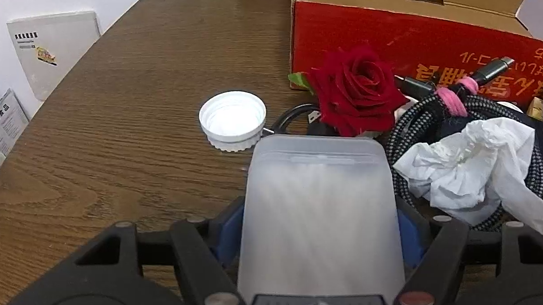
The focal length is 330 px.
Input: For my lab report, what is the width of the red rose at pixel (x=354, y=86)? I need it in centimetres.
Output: Something like 4.6 cm.
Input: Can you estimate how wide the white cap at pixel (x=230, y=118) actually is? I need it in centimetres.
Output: Probably around 4.0 cm.
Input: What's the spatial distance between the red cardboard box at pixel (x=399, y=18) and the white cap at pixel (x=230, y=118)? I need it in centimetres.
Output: I get 12.4 cm.
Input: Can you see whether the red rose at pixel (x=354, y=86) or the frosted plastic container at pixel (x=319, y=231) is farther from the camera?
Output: The red rose is the more distant one.
